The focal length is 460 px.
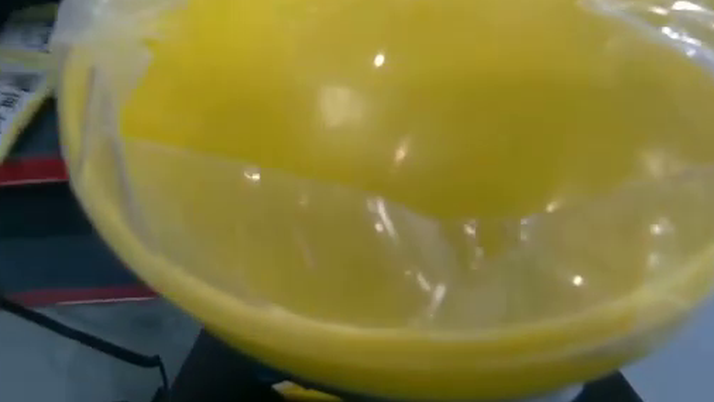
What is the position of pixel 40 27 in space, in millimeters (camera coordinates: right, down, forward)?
(-498, -273, 707)

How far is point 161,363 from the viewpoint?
0.951 metres

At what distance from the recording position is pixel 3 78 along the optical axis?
2.140 feet

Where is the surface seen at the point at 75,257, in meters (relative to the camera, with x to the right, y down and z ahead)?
(-0.612, 0.123, 0.975)

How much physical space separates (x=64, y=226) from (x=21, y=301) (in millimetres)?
178

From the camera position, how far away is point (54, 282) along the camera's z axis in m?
0.956

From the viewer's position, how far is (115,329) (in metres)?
0.974

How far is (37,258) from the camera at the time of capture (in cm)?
97.5

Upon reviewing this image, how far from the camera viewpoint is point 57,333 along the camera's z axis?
3.152 ft

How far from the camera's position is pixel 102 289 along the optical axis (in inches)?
37.48

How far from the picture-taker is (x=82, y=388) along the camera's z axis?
0.915m

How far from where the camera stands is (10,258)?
97.4cm

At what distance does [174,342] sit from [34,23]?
0.654 meters

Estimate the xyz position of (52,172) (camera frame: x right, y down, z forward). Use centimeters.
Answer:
(-43.1, -4.0, 63.7)
